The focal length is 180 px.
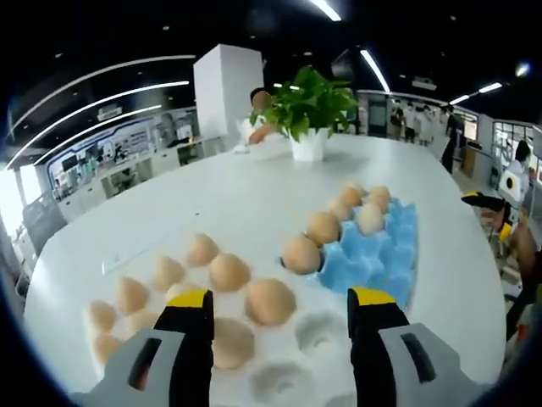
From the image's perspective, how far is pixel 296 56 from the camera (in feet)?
9.982

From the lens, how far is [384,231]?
19.6cm

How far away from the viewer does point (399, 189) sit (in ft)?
1.290

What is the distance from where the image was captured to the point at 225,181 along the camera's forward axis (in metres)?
0.530

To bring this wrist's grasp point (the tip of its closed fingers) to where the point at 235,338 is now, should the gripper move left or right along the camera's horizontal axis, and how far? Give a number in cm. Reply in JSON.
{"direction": "left", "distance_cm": 2.6}

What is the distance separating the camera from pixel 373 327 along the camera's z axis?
6.1 cm

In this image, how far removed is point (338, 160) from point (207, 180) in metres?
0.491

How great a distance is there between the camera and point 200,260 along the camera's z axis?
179mm

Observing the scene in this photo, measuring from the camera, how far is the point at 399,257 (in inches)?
6.54

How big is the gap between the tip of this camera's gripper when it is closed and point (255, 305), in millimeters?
30

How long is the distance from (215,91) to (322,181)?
3.224 meters

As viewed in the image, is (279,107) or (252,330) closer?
(252,330)

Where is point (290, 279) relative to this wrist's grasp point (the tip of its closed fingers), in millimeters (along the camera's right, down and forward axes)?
(15, 17, 36)

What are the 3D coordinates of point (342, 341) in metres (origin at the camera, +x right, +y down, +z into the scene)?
(0.049, 0.100, 0.100)

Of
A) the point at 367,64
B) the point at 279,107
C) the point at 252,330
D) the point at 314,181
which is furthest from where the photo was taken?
the point at 367,64

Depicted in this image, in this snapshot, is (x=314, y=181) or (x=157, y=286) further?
(x=314, y=181)

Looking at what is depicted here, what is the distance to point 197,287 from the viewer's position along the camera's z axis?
140 millimetres

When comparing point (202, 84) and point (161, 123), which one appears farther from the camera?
point (161, 123)

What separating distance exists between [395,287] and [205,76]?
155.09 inches

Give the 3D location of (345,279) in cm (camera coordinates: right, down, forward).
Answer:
(6.9, 7.3, 16.2)

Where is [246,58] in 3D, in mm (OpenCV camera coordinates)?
(-596, -2871, 2562)

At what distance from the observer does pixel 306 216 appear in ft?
1.046

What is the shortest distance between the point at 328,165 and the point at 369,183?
0.197m

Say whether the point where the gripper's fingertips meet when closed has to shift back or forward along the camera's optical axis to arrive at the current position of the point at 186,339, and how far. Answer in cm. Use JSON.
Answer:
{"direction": "back", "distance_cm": 7.0}

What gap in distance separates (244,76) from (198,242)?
11.806 feet

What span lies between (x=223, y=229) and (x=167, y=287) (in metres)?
0.166

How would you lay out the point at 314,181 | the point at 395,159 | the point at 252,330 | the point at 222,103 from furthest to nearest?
1. the point at 222,103
2. the point at 395,159
3. the point at 314,181
4. the point at 252,330
